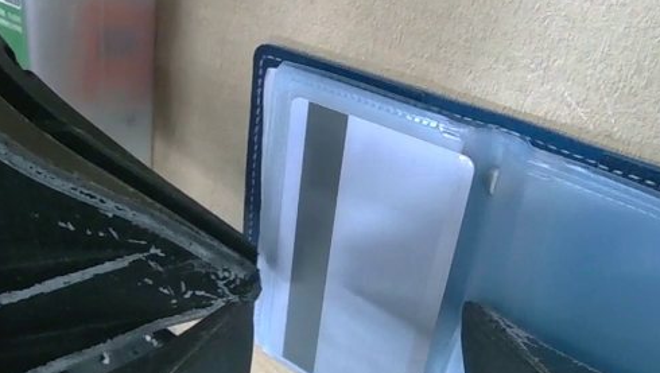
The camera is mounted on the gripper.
In this photo, of the point at (420,132) and the point at (617,244), the one closer to the camera is the point at (617,244).
Of the pair the point at (492,311) and the point at (177,319), the one farther out is the point at (177,319).
In camera coordinates, the point at (23,295) has a depth of thirteen centimetres.
The point at (411,280) appears at a camera distance of fifteen centimetres.
The distance of the point at (492,311) from the point at (617,244) is about three centimetres.
The camera's distance to the point at (364,194) comes out to fifteen centimetres.
